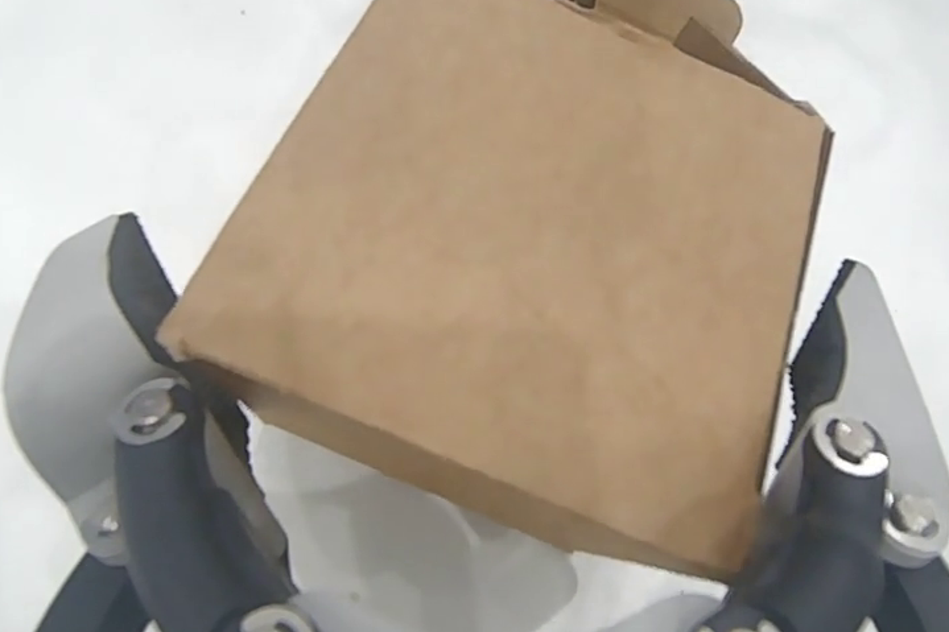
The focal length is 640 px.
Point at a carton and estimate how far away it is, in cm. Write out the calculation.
Pixel: (514, 267)
Opposite edges: (296, 118), (790, 329)
Span in the image = √((790 − 296)² + (329 − 118)²) = 537 px
Real span ≈ 8.3 cm
Distance from the camera = focal length × real span / span in the image = 640 × 8.3 / 537 = 9.9 cm
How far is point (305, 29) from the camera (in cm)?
19.2
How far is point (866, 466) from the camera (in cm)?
8.1
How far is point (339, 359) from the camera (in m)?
0.087
